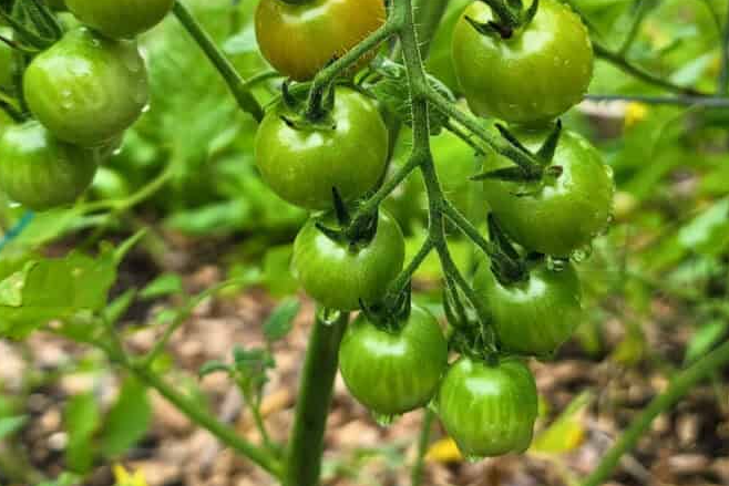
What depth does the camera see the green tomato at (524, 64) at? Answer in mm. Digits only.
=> 284
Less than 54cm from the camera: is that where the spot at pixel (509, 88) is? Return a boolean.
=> true
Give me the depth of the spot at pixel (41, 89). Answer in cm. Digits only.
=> 30.5
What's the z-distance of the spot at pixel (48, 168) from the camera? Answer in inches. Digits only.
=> 12.8
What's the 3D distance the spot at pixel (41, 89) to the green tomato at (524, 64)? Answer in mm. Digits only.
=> 102
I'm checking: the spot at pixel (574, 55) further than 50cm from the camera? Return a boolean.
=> false
